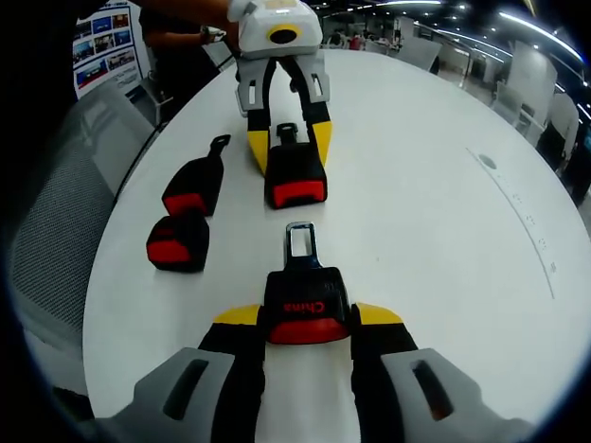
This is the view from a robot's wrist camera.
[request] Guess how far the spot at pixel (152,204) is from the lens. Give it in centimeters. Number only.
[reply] 21.4
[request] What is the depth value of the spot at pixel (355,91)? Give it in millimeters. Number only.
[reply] 425
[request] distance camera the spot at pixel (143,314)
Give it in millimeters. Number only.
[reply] 129
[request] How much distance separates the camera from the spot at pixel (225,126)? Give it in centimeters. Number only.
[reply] 33.0
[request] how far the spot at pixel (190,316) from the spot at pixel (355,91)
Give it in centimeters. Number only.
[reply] 56.0
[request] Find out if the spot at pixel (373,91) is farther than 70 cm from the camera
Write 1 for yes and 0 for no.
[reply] 0
